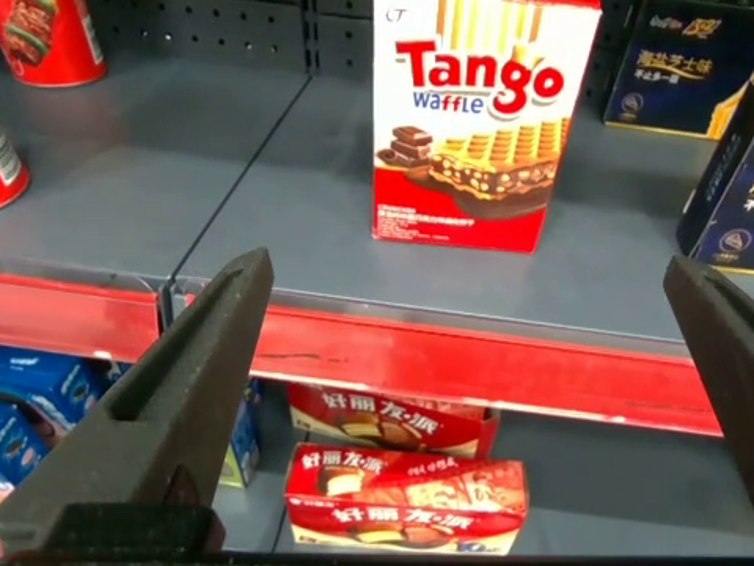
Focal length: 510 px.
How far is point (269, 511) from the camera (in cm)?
55.9
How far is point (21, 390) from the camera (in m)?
0.512
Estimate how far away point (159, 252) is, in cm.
28.1
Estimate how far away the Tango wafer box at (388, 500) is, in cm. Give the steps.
Physical span ≈ 22.9 cm
Endpoints: (285, 492), (525, 511)
Span in the image = sqrt((525 - 285)^2 + (511 - 492)^2) = 241 px
Depth = focal length * physical span / span in the image = 510 * 22.9 / 241 = 48.5 cm
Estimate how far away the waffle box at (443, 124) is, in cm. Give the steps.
Physical span ≈ 9.5 cm
Endpoints: (374, 124), (569, 126)
Span in the image = sqrt((569 - 374)^2 + (126 - 124)^2) = 195 px
Depth = focal length * physical span / span in the image = 510 * 9.5 / 195 = 24.8 cm
